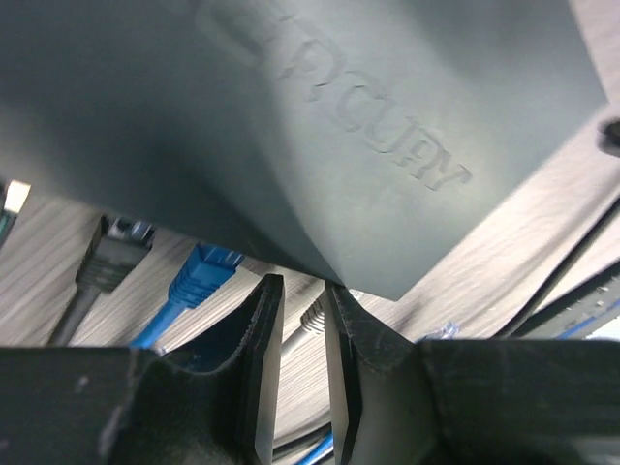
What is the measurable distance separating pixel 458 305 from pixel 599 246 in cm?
11.6

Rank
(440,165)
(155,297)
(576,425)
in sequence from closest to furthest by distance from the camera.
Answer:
1. (576,425)
2. (440,165)
3. (155,297)

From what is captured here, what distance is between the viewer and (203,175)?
0.090 m

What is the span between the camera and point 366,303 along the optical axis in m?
0.199

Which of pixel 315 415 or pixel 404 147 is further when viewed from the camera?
pixel 315 415

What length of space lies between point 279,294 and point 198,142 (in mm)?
60

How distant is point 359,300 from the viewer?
19.4 centimetres

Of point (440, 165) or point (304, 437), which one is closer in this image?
point (440, 165)

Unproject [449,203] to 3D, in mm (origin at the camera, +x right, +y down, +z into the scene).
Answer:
(46, -10, 127)

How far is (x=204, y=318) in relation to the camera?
0.519 ft

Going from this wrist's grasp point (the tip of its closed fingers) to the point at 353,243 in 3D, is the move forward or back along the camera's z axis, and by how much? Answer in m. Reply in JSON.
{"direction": "back", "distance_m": 0.026}

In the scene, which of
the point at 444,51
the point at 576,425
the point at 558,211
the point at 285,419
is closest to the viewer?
the point at 576,425

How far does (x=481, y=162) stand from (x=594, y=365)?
0.318 ft

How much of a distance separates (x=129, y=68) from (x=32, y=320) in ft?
0.333

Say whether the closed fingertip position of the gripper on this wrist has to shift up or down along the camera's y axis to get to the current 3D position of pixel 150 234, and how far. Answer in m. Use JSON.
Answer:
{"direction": "up", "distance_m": 0.018}

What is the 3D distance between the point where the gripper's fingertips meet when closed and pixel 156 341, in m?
0.066

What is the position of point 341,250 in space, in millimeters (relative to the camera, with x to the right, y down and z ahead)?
(10, 5, 124)

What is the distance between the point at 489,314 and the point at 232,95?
25.6 centimetres

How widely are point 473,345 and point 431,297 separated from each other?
198 mm

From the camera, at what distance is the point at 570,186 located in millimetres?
198

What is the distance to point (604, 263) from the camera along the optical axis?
292 millimetres

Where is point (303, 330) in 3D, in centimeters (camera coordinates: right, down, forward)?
(-0.4, 4.7, 18.5)

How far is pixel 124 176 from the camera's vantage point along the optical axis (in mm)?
84

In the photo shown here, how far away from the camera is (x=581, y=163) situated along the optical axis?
188 millimetres

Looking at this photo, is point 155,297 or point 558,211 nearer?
point 155,297

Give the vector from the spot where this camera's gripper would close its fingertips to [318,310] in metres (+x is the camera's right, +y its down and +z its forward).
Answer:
(0.007, 0.016, 0.021)

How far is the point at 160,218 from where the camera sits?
9.3cm
